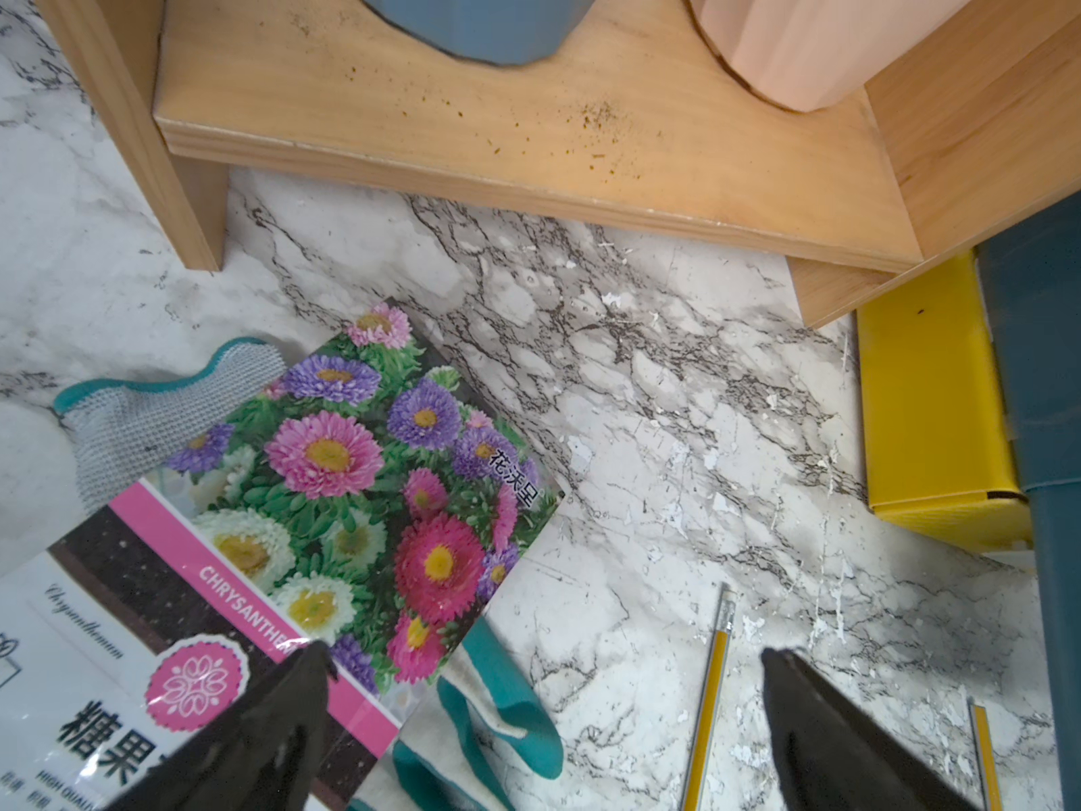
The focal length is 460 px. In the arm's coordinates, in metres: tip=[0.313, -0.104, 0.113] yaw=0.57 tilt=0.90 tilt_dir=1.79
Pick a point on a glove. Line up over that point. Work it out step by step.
Glove: pixel (153, 414)
Going straight down, the gripper lands at: (452, 638)
Offset right in the image ~ -0.103 m
Offset up in the image ~ 0.066 m
Image right, in the arm's axes = (cos(yaw), sin(yaw)) = (cos(0.57), sin(0.57)) = (0.842, 0.540)
Image up, in the arm's axes = (-sin(yaw), cos(yaw)) = (-0.540, 0.842)
Move = offset right * image right + offset up * image up = -0.103 * (0.842, 0.540) + 0.066 * (-0.540, 0.842) = (-0.122, 0.000) m
New position = tip + move = (0.313, -0.104) + (-0.122, 0.000) = (0.191, -0.104) m
Distance to move = sqrt((-0.122)**2 + 0.000**2) = 0.122 m
Lined up to begin with (within 0.02 m)? 0.122 >= 0.02, so no
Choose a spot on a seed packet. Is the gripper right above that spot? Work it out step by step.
Seed packet: pixel (307, 490)
Going straight down, the gripper lands at: (452, 638)
Offset right in the image ~ -0.055 m
Offset up in the image ~ 0.046 m
Image right, in the arm's axes = (cos(yaw), sin(yaw)) = (cos(0.57), sin(0.57)) = (0.842, 0.540)
Image up, in the arm's axes = (-sin(yaw), cos(yaw)) = (-0.540, 0.842)
Move = offset right * image right + offset up * image up = -0.055 * (0.842, 0.540) + 0.046 * (-0.540, 0.842) = (-0.071, 0.009) m
New position = tip + move = (0.313, -0.104) + (-0.071, 0.009) = (0.242, -0.095) m
Distance to move = sqrt((-0.071)**2 + 0.009**2) = 0.072 m
Lined up (within 0.02 m)? 0.072 >= 0.02, so no
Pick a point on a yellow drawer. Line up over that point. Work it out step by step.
Yellow drawer: pixel (932, 414)
Going straight down, the gripper lands at: (452, 638)
Offset right in the image ~ 0.261 m
Offset up in the image ~ 0.103 m
Image right, in the arm's axes = (cos(yaw), sin(yaw)) = (cos(0.57), sin(0.57)) = (0.842, 0.540)
Image up, in the arm's axes = (-sin(yaw), cos(yaw)) = (-0.540, 0.842)
Move = offset right * image right + offset up * image up = 0.261 * (0.842, 0.540) + 0.103 * (-0.540, 0.842) = (0.164, 0.228) m
New position = tip + move = (0.313, -0.104) + (0.164, 0.228) = (0.477, 0.124) m
Distance to move = sqrt(0.164**2 + 0.228**2) = 0.281 m
Lined up to begin with (within 0.02 m)? 0.281 >= 0.02, so no
